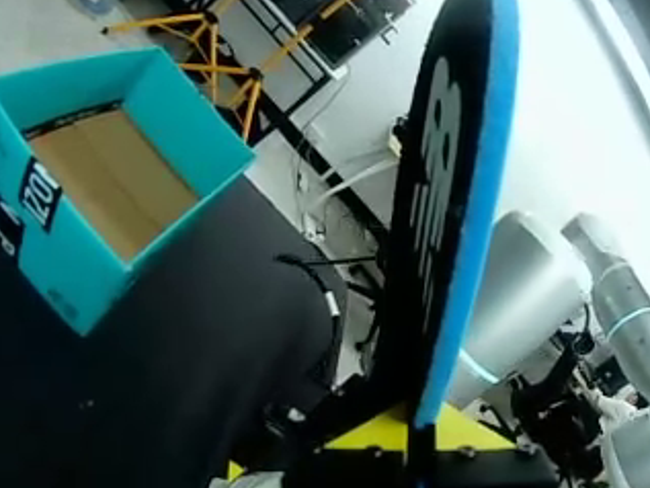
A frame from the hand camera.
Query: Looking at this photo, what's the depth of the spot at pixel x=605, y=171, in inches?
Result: 121.3 inches
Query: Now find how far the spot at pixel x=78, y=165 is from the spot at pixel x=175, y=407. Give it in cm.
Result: 39.5 centimetres
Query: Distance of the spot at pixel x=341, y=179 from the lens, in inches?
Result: 139.5 inches
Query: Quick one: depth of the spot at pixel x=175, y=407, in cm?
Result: 51.8 centimetres
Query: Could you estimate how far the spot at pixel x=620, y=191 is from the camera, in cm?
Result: 312.1 centimetres
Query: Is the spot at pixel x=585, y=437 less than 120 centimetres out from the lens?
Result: no
